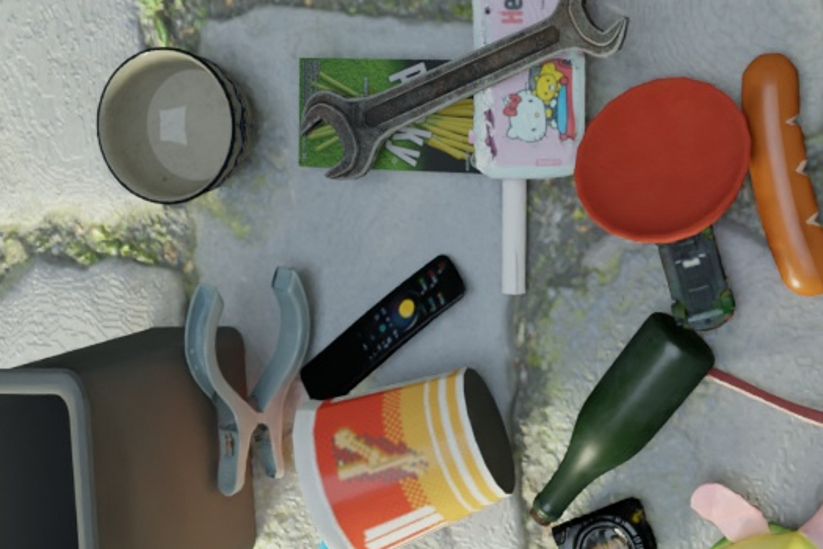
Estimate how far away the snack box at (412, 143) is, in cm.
104.5
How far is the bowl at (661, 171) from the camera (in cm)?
96.5
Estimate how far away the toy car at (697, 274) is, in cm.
98.0
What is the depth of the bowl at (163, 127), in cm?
108.0
